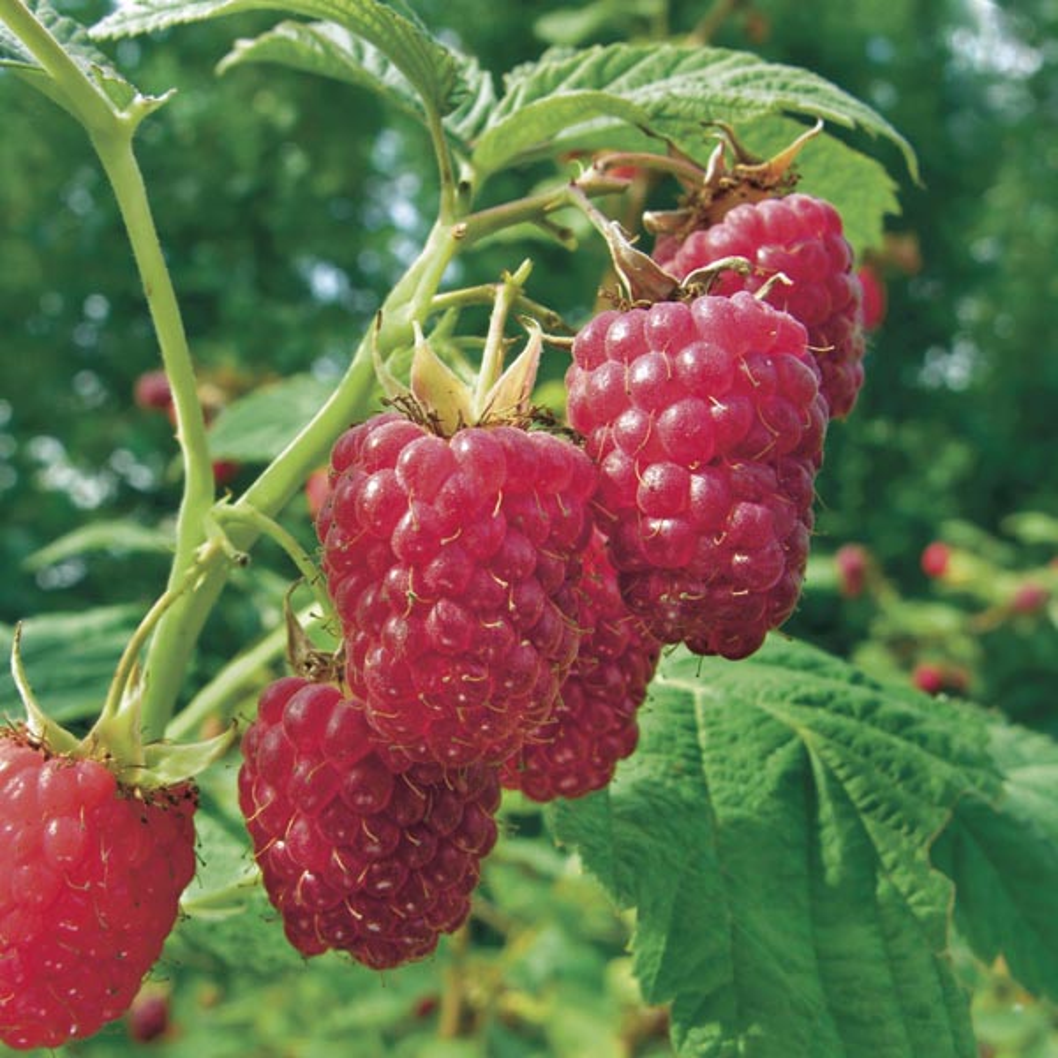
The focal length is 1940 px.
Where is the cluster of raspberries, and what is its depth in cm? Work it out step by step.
Location: (547, 581)
Edge pixels: (272, 898), (838, 221)
Size in pixels = √((838 - 272)² + (898 - 221)²) = 882 px
Physical size ≈ 6.0 cm
Distance = focal length × physical size / size in pixels = 1940 × 6.0 / 882 = 13.2 cm
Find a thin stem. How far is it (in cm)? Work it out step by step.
Location: (184, 411)
Edge pixels: (126, 141), (157, 734)
Size in pixels = √((157 - 126)² + (734 - 141)²) = 594 px
Physical size ≈ 4.5 cm
Distance = focal length × physical size / size in pixels = 1940 × 4.5 / 594 = 14.7 cm
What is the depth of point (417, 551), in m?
0.127
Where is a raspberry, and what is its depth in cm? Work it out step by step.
Location: (704, 462)
Edge pixels: (679, 304), (729, 656)
Size in pixels = √((729 - 679)² + (656 - 304)²) = 356 px
Physical size ≈ 2.4 cm
Distance = focal length × physical size / size in pixels = 1940 × 2.4 / 356 = 13.1 cm
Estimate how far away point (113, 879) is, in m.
0.135
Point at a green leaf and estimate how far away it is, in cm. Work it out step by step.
Location: (665, 97)
Edge pixels: (499, 101), (884, 119)
Size in pixels = √((884 - 499)² + (119 - 101)²) = 385 px
Physical size ≈ 3.2 cm
Distance = focal length × physical size / size in pixels = 1940 × 3.2 / 385 = 16.1 cm
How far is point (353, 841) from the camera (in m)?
0.135
